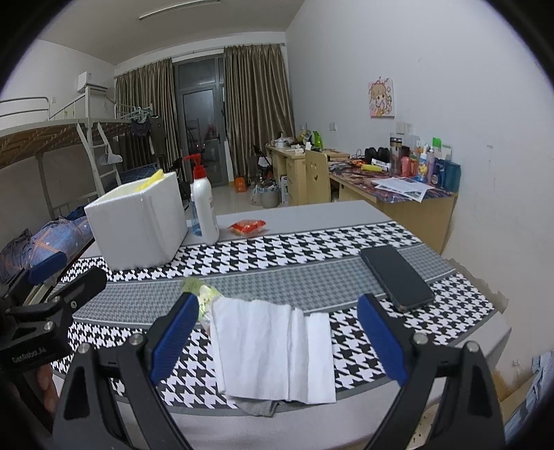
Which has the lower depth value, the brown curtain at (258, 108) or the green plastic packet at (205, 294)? the green plastic packet
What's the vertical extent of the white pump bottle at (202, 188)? 15.9 cm
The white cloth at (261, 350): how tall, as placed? 5.2 cm
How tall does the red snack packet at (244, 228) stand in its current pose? 2.8 cm
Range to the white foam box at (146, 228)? 34.2 cm
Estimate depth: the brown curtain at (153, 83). 261.2 cm
